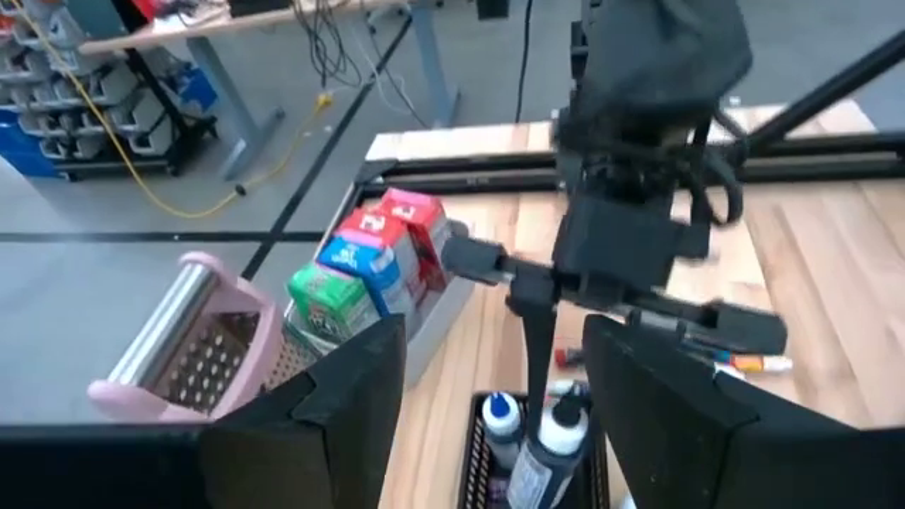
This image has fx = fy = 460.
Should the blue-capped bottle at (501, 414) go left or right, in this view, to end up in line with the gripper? left
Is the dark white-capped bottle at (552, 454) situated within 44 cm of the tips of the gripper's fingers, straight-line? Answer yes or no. yes
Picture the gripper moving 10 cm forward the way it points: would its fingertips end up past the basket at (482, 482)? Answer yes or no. no
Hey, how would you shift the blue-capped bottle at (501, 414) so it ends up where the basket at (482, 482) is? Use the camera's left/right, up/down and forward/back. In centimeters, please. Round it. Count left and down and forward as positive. (1, 7, 5)
